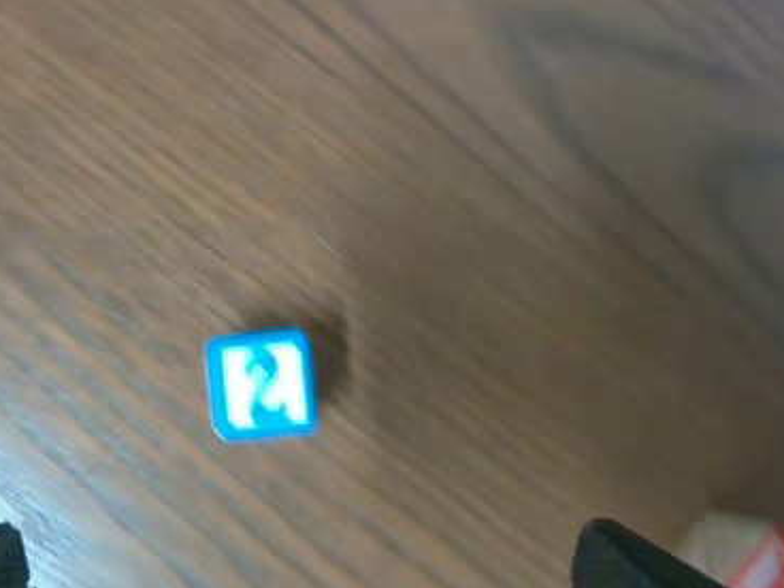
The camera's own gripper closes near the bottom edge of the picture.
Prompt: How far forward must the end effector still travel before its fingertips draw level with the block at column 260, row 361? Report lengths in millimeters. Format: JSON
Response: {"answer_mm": 110}

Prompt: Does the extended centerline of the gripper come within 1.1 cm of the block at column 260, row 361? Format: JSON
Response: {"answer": false}

